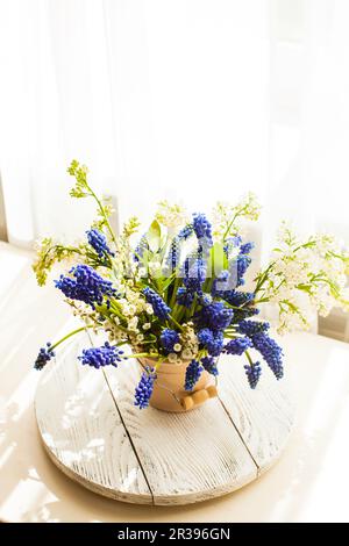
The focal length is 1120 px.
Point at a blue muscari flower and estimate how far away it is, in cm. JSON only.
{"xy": [85, 286], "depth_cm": 123.3}
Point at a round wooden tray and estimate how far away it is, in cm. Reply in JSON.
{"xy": [158, 437], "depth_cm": 132.6}
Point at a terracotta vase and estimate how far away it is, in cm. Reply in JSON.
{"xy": [175, 387], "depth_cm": 132.9}
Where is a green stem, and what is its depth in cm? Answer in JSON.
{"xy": [104, 216], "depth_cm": 131.7}
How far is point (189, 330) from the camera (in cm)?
124.2
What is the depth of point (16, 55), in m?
1.662
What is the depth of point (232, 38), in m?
1.454
